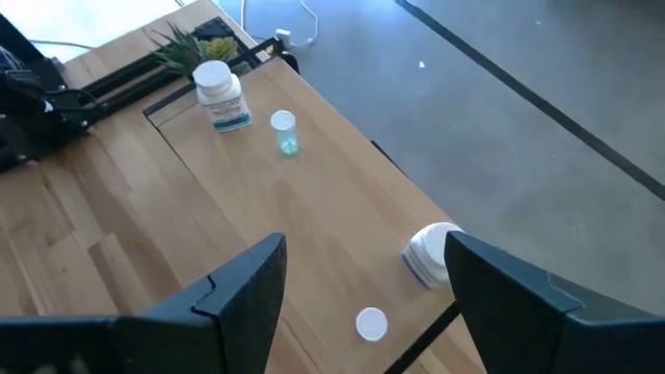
If crop_x is updated from the white cap at x=370, y=320's center x to the white bottle at x=220, y=97's center x, does the crop move toward the left or right?

left

Which direction, left or right from the camera's perspective, does the white bottle at x=220, y=97 travel if someone pushes it directly away from the white cap at x=370, y=320?

left

